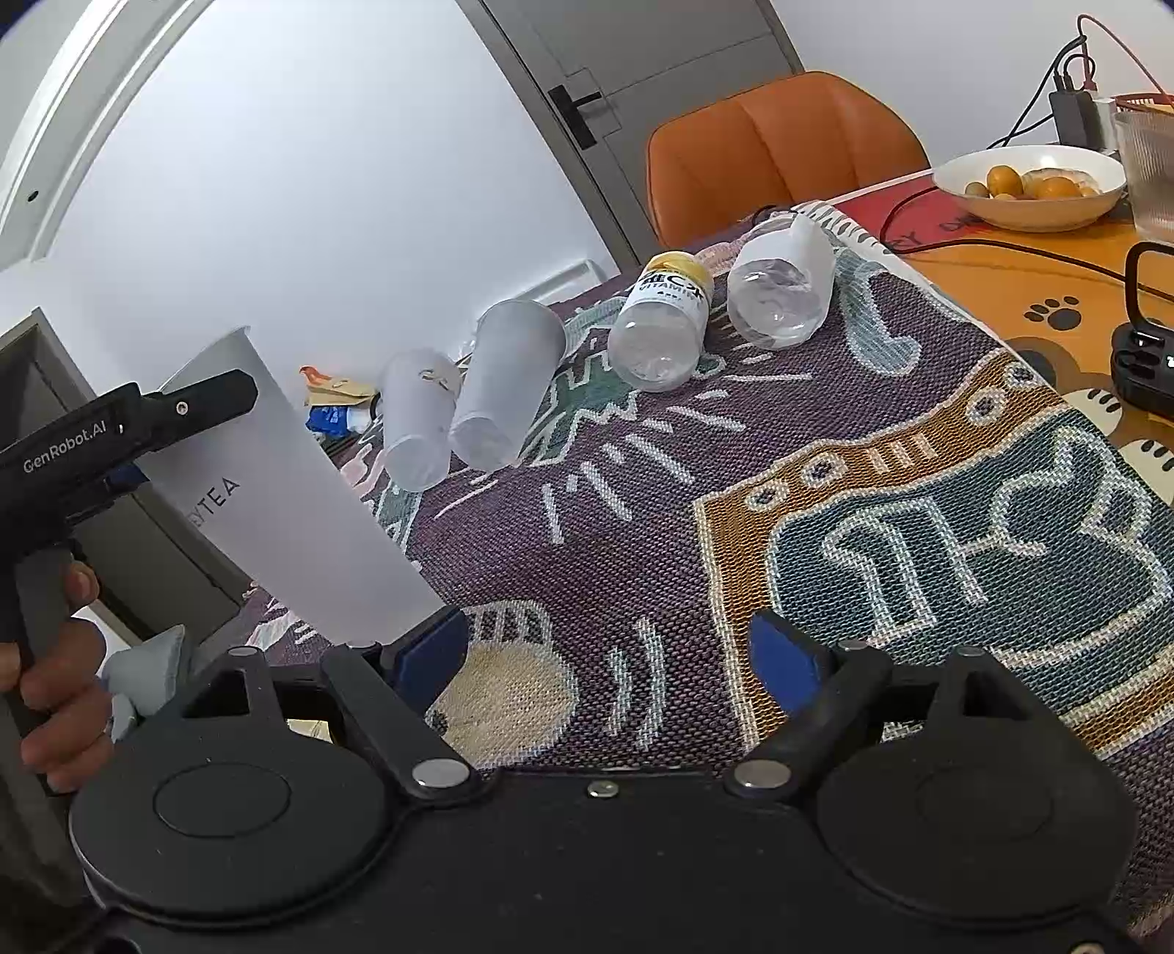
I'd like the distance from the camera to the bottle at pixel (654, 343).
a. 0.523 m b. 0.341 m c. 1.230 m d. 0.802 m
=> b
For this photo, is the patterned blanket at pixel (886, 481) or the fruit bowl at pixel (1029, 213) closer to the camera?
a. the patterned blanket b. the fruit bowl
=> a
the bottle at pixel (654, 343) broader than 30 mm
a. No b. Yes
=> b
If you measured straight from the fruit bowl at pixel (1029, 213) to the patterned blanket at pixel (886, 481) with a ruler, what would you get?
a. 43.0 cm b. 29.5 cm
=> b
